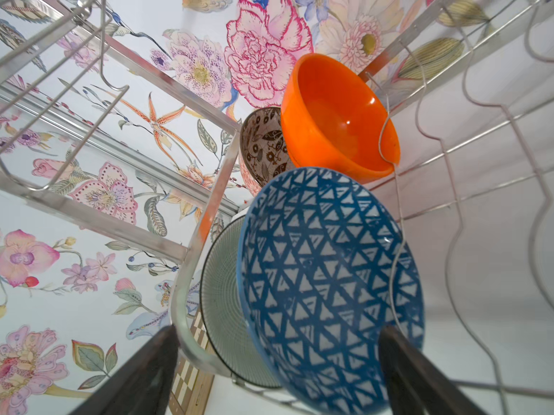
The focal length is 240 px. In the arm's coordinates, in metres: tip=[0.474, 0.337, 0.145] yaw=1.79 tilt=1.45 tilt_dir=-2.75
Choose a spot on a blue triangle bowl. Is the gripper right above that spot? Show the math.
Blue triangle bowl: pixel (323, 289)
Where the gripper would land: (277, 342)
Gap right in the picture ≈ -0.020 m (measured parallel to the ground, though from here the point appears right of the landing spot)
Gap up in the picture ≈ 0.054 m
Picture right, in the arm's axes = (cos(yaw), sin(yaw)) = (cos(1.79), sin(1.79)) = (-0.217, 0.976)
Picture up, in the arm's axes = (-sin(yaw), cos(yaw)) = (-0.976, -0.217)
Move = gap right * picture right + gap up * picture up = -0.020 * (-0.217, 0.976) + 0.054 * (-0.976, -0.217) = (-0.048, -0.031) m
Target = tip + move = (0.474, 0.337) + (-0.048, -0.031) = (0.426, 0.306) m
Distance to move = sqrt((-0.048)^2 + (-0.031)^2) = 0.057 m
Lined up (within 0.02 m)? 0.057 >= 0.02, so no
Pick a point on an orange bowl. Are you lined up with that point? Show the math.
Orange bowl: pixel (334, 119)
Where the gripper would land: (277, 342)
Gap right in the picture ≈ 0.045 m
Gap up in the picture ≈ 0.191 m
Picture right, in the arm's axes = (cos(yaw), sin(yaw)) = (cos(1.79), sin(1.79)) = (-0.217, 0.976)
Picture up, in the arm's axes = (-sin(yaw), cos(yaw)) = (-0.976, -0.217)
Move = gap right * picture right + gap up * picture up = 0.045 * (-0.217, 0.976) + 0.191 * (-0.976, -0.217) = (-0.196, 0.002) m
Target = tip + move = (0.474, 0.337) + (-0.196, 0.002) = (0.278, 0.339) m
Distance to move = sqrt((-0.196)^2 + 0.002^2) = 0.196 m
Lined up (within 0.02 m)? 0.196 >= 0.02, so no
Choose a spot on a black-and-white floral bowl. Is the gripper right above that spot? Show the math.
Black-and-white floral bowl: pixel (261, 145)
Where the gripper would land: (277, 342)
Gap right in the picture ≈ -0.030 m
Gap up in the picture ≈ 0.216 m
Picture right, in the arm's axes = (cos(yaw), sin(yaw)) = (cos(1.79), sin(1.79)) = (-0.217, 0.976)
Picture up, in the arm's axes = (-sin(yaw), cos(yaw)) = (-0.976, -0.217)
Move = gap right * picture right + gap up * picture up = -0.030 * (-0.217, 0.976) + 0.216 * (-0.976, -0.217) = (-0.204, -0.076) m
Target = tip + move = (0.474, 0.337) + (-0.204, -0.076) = (0.270, 0.261) m
Distance to move = sqrt((-0.204)^2 + (-0.076)^2) = 0.218 m
Lined up (within 0.02 m)? 0.218 >= 0.02, so no
